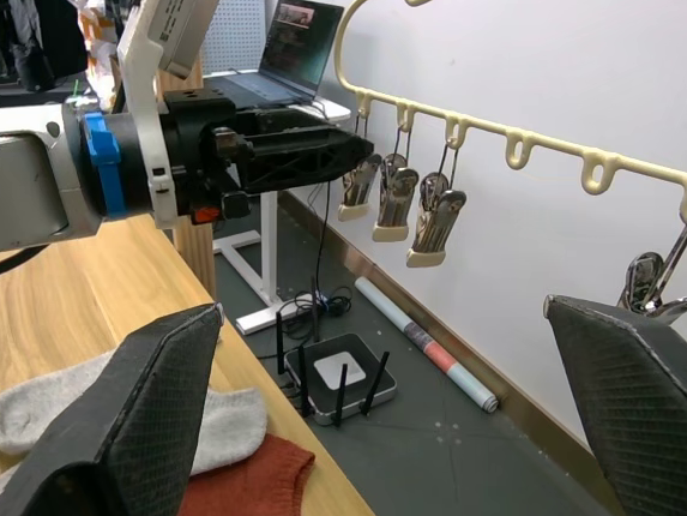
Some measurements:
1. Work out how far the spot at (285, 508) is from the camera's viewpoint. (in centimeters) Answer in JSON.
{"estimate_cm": 31.7}
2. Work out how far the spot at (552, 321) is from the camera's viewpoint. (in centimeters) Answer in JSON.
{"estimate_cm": 10.9}
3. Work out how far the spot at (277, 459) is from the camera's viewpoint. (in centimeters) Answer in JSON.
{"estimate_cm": 34.9}
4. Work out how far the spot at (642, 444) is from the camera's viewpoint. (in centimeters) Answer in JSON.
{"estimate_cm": 7.3}
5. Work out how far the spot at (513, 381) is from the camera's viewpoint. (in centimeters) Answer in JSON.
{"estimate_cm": 118.7}
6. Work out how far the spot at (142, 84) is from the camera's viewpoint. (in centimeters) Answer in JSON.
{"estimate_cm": 20.8}
